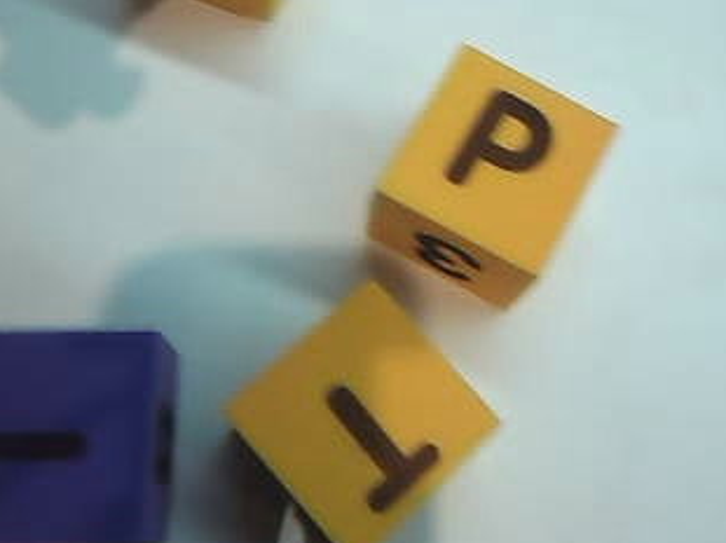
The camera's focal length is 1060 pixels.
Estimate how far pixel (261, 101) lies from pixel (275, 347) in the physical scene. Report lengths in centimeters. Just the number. 8
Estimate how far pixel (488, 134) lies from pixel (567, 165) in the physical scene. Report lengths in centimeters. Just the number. 2
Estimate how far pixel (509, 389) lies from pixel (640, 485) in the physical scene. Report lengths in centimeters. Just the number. 5
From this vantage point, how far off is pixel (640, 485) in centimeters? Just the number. 32
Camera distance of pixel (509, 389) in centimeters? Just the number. 32
